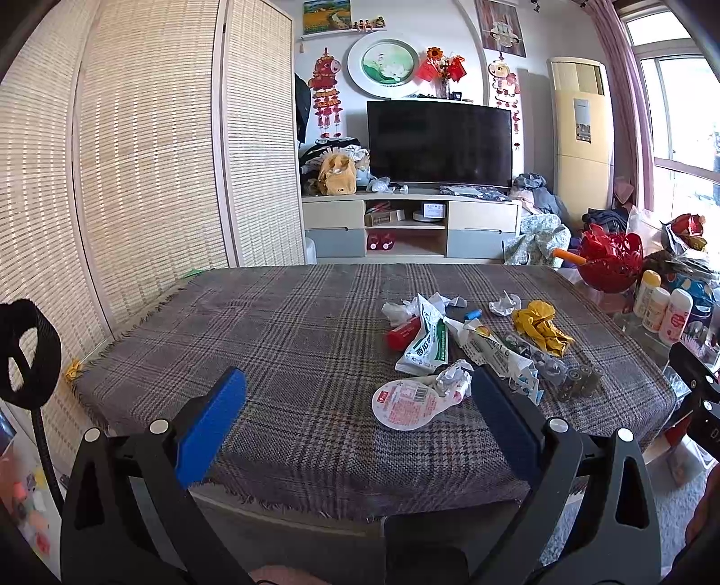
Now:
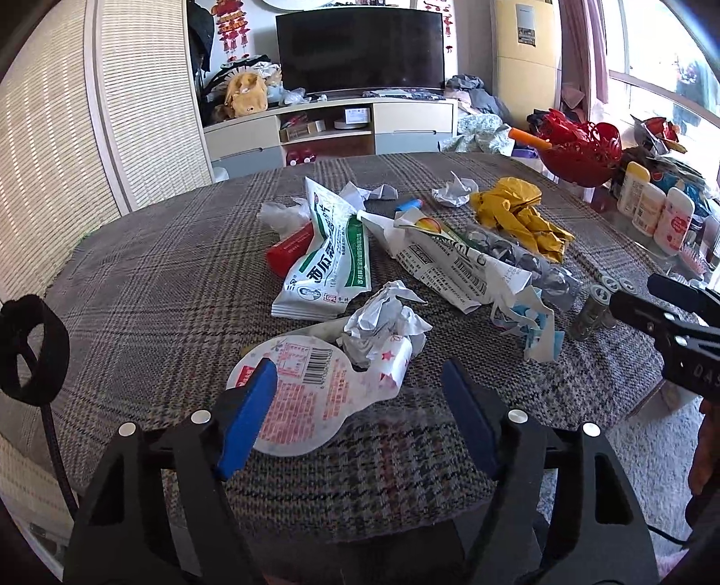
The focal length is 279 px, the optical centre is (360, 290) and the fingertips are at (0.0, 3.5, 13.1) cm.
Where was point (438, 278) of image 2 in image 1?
[484, 361]
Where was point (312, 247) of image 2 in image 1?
[419, 336]
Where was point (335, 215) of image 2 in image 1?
[431, 318]
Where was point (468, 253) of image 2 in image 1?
[501, 349]
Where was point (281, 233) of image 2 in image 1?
[392, 321]
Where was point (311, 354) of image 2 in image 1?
[417, 389]
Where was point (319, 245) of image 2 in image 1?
[423, 336]
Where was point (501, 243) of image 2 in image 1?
[524, 343]
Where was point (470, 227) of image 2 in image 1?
[508, 332]
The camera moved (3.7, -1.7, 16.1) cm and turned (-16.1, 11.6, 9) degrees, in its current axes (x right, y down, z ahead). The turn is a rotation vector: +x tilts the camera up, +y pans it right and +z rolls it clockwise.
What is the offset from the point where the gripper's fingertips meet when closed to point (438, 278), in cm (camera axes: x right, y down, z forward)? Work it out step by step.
In image 1: (484, 361)
Lens distortion: too large to triangulate
Depth ≈ 19.6 cm
Right of the camera ≈ 5.7 cm
Down from the camera ≈ -0.8 cm
Offset = (right, down, depth) - fingertips = (5.7, -0.8, 19.6) - (0.0, 3.5, 13.1) = (5.7, -4.3, 6.5) cm
Would closing now pinch that exact spot? no
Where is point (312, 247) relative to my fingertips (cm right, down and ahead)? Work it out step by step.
In image 1: (419, 336)
Lens distortion: small
With the camera's turn undone = (419, 336) rotated by (16.1, -11.6, -9) degrees = (362, 252)
Shift in x = 362 - 312 = 50 px
Pixels from centre = 362 - 360 = 2 px
Depth = (focal length · move right - pixels from centre · move ahead) / shift = (279 · 3.7 - 2 · 16.1) / 50 = (1032.3 - 32.2) / 50 = 1000.1 / 50 = 20.0 cm
Right of the camera = (x - centre x) · depth / focal length = (312 - 360) · 20.0 / 279 = -3.4 cm
Down from the camera = (y - centre y) · depth / focal length = (247 - 290) · 20.0 / 279 = -3.1 cm
Offset = (right, down, depth) - fingertips = (-3.4, -3.1, 20.0) - (0.0, 3.5, 13.1) = (-3.4, -6.6, 6.9) cm
Would closing now pinch that exact spot? no
